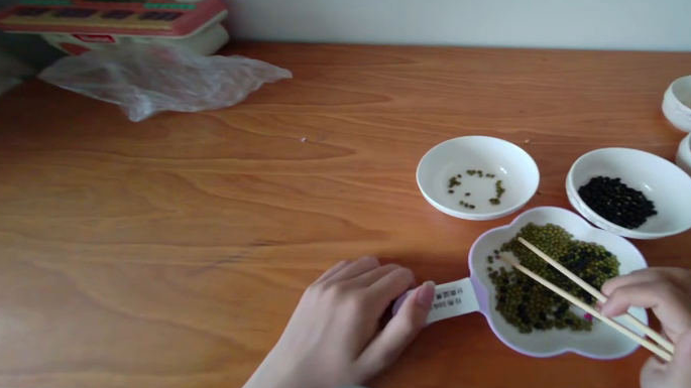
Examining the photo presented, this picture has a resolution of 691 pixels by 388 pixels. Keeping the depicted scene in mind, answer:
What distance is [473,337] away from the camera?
0.265 metres

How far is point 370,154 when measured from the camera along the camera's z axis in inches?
15.46

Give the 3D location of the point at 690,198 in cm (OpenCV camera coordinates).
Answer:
(30.1, 1.5, 20.3)

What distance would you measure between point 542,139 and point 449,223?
184mm

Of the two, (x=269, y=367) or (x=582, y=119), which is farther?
(x=582, y=119)

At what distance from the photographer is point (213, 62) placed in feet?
1.636

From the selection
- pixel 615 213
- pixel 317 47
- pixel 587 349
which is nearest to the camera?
pixel 587 349

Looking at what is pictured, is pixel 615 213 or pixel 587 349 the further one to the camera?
pixel 615 213

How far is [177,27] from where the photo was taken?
48.6cm

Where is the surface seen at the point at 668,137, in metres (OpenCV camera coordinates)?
(0.401, -0.085, 0.283)

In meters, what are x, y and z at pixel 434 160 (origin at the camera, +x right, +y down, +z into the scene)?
(0.085, -0.043, 0.305)

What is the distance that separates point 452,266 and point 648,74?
19.14 inches

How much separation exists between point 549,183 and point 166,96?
20.54 inches

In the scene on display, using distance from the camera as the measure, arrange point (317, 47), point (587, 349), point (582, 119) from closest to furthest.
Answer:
point (587, 349) < point (582, 119) < point (317, 47)

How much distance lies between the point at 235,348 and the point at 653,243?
0.385 m

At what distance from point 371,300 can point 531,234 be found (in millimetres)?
159

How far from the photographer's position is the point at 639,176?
0.800ft

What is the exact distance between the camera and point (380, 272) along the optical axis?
275 mm

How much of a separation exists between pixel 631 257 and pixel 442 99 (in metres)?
0.338

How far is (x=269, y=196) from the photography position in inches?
15.82

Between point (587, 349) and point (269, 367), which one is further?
point (269, 367)

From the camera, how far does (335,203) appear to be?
37.0 centimetres

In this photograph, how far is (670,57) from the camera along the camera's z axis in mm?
337
